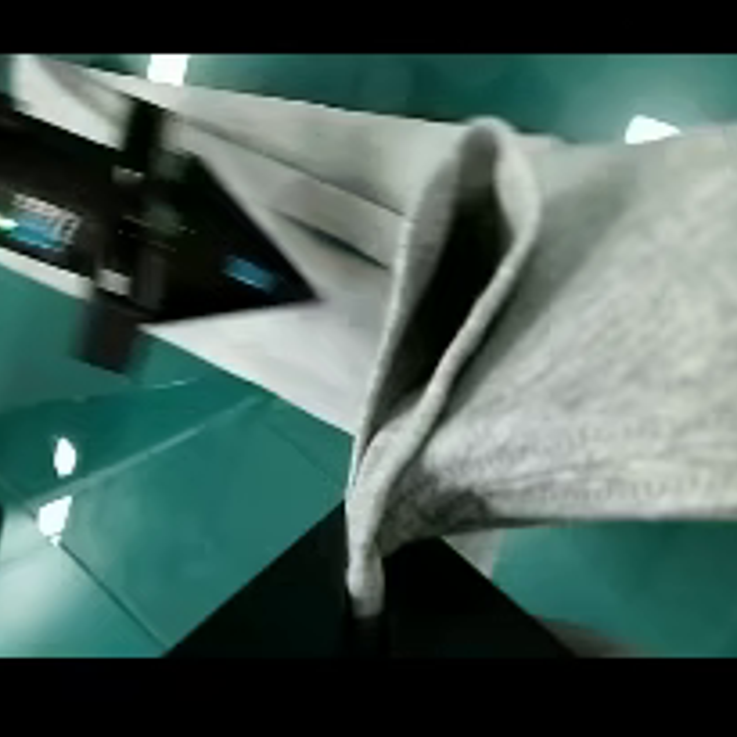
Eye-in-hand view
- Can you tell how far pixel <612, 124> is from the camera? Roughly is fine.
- It's about 32 cm away.
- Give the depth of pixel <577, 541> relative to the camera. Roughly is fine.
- Roughly 35 cm.
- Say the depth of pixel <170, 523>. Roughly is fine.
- 50 cm.
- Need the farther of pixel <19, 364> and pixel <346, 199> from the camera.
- Pixel <19, 364> sits farther back.
